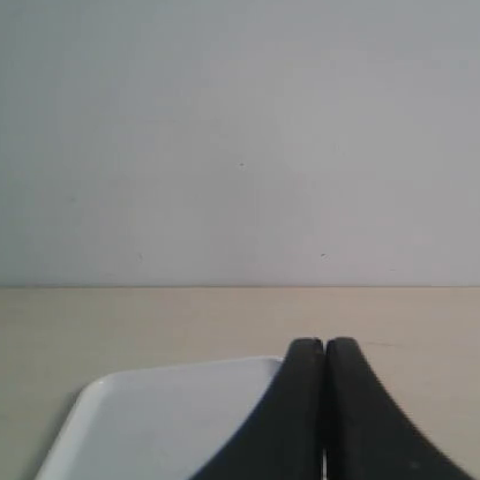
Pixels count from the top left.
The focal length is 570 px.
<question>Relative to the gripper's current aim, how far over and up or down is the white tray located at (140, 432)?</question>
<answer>0.148 m left / 0.260 m down.</answer>
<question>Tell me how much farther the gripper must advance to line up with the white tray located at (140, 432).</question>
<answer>Roughly 0.291 m.</answer>
